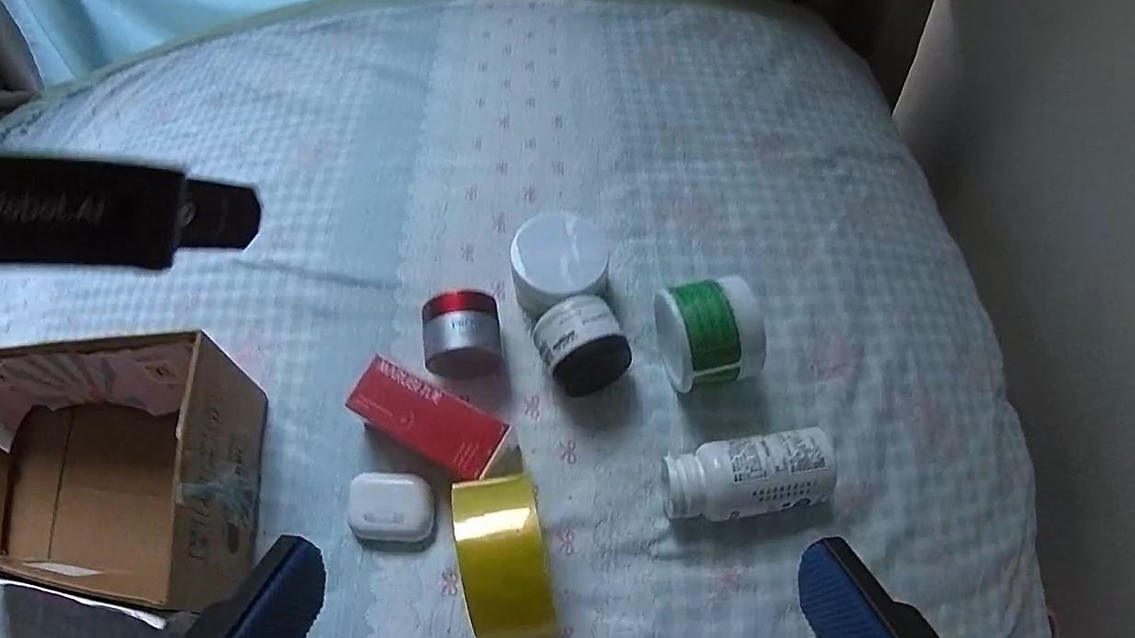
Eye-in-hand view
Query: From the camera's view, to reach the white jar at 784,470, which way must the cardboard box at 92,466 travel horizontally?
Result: right
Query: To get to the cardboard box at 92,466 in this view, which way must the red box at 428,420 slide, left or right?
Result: left
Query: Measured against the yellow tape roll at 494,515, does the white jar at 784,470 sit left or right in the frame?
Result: right
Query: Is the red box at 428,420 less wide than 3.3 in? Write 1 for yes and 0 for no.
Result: 1
